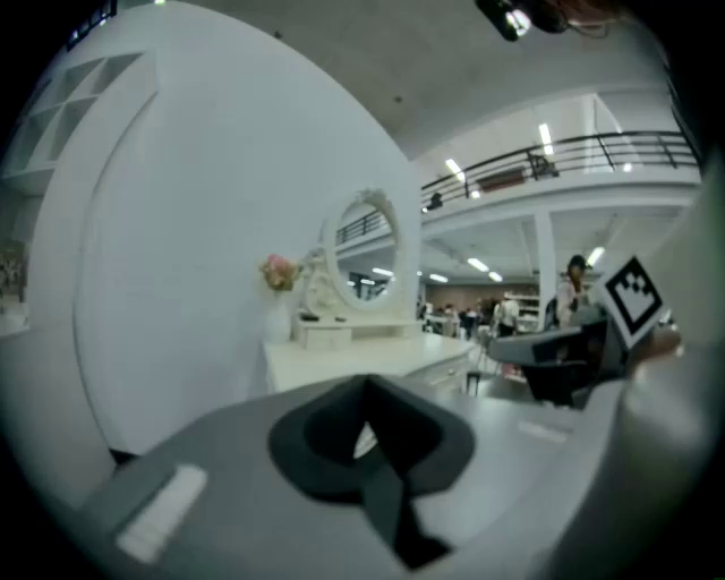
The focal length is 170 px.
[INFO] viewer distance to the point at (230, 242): 22 inches.
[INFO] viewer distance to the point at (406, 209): 45 inches.
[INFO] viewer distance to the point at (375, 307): 36 inches.
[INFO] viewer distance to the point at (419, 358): 23 inches.
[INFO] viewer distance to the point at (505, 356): 5 inches.
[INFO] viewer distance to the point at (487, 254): 149 inches.
